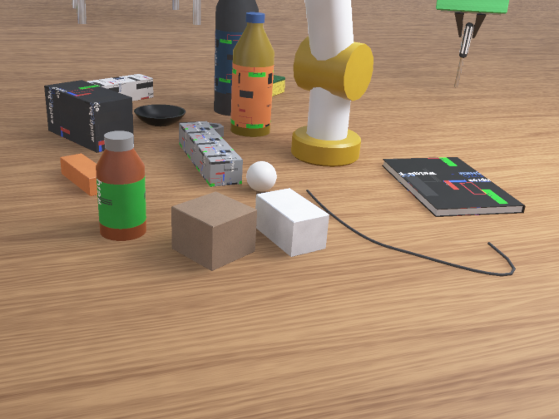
Input: From where the camera stands, is the spot at column 137, row 97 or the bottle at pixel column 252, row 80 closer?
Output: bottle at pixel column 252, row 80
Input: Distance from camera: which is greater, the block at pixel column 80, row 172 or the bowl at pixel column 160, row 113?
Output: bowl
Input: Along the viewing direction, how far away is the spot at column 109, row 204 (cm)? Roughly is fine. Leave out the unit.
Output: 65
